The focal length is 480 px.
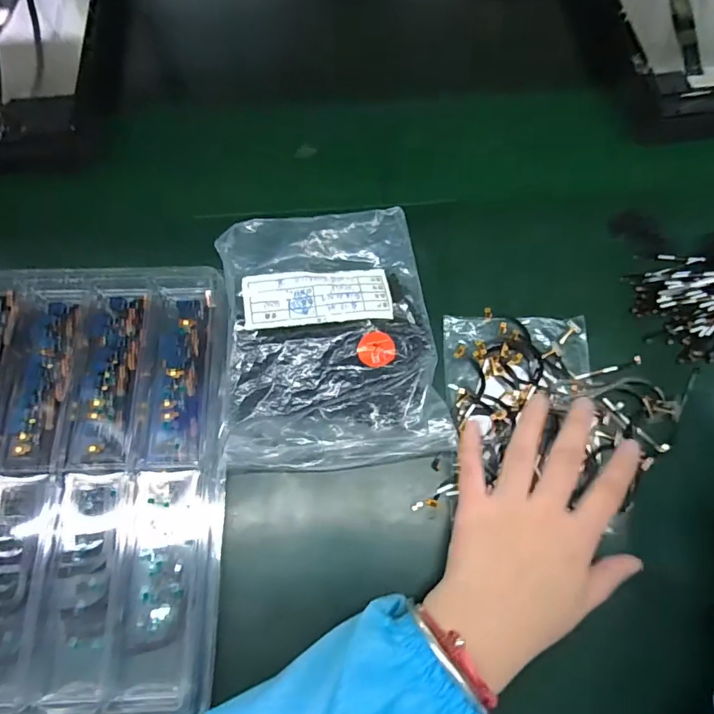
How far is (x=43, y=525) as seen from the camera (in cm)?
27.0

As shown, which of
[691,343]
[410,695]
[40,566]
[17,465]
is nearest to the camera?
[410,695]

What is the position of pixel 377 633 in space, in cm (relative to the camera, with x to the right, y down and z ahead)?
(1.0, 13.5, 22.2)

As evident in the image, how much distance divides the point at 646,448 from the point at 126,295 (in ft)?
1.181

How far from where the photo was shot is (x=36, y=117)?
396mm

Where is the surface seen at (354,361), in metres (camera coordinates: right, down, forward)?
(-0.002, 0.004, 0.315)

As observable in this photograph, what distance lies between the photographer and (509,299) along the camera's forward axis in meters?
0.348

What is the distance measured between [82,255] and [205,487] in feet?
0.906

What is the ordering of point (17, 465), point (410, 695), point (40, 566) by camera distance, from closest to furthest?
point (410, 695) → point (40, 566) → point (17, 465)

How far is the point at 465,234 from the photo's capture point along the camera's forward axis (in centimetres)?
37.5

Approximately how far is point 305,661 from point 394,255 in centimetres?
25.7

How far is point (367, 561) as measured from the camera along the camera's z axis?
28.2 centimetres

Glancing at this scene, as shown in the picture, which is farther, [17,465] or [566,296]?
[566,296]

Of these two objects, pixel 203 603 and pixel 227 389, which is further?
pixel 227 389

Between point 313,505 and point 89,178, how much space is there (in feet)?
1.165

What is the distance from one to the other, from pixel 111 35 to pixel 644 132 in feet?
1.545

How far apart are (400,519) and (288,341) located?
0.135 meters

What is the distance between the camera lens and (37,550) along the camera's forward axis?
0.263 m

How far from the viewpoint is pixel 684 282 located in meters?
0.338

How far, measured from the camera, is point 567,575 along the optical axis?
24.2cm

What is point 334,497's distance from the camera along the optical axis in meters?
0.297

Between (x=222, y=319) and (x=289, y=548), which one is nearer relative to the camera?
(x=289, y=548)

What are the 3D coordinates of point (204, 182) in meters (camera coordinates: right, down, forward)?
(-0.168, -0.190, 0.548)
